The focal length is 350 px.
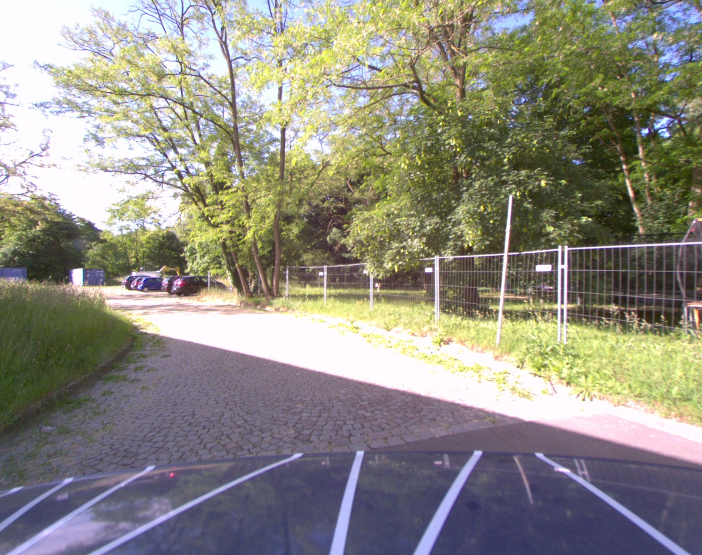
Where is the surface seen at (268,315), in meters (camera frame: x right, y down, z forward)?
(-3.51, 1.63, 15.13)

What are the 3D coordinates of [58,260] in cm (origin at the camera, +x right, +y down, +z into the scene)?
(-4796, -288, 5894)

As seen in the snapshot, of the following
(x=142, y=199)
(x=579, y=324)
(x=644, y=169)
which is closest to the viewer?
(x=579, y=324)

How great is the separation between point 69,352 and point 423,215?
8155 millimetres

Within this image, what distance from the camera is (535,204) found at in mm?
8224

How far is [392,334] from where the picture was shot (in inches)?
369

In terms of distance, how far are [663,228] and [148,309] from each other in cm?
2467

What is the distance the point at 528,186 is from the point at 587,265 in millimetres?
3593

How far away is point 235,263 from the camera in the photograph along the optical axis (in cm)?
2114

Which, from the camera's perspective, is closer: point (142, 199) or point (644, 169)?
point (644, 169)

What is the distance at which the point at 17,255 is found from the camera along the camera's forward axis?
55352mm

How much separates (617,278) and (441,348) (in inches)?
214

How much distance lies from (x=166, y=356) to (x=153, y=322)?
21.8ft

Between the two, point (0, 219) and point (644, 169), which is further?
point (0, 219)

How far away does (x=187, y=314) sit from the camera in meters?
16.0

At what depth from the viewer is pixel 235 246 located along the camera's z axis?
19.0 metres

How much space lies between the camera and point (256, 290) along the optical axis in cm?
2166

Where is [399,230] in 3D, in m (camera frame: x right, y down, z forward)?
(1.53, -1.46, 10.77)

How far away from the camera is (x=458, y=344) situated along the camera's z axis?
728 centimetres

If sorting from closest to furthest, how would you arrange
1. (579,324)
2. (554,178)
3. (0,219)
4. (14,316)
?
(14,316) < (554,178) < (579,324) < (0,219)

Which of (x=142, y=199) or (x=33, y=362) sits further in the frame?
(x=142, y=199)

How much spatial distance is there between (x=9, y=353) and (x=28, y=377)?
58.6 inches

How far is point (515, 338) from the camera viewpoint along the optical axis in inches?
304
